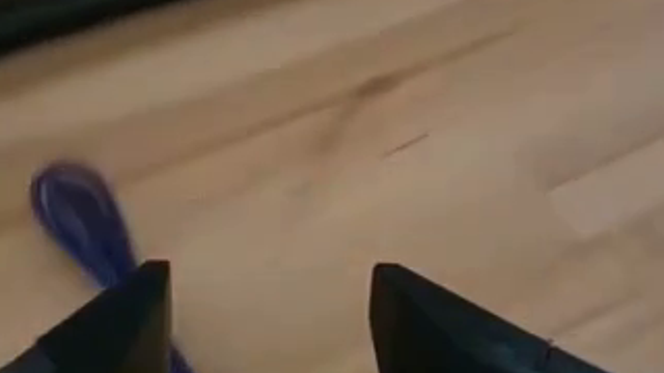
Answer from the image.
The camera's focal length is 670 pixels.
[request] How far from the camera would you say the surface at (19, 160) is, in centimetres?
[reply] 22.1 centimetres
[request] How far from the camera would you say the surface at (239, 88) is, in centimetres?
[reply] 25.6 centimetres
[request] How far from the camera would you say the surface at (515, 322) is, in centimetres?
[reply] 24.9 centimetres
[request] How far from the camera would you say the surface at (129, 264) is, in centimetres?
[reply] 21.6 centimetres
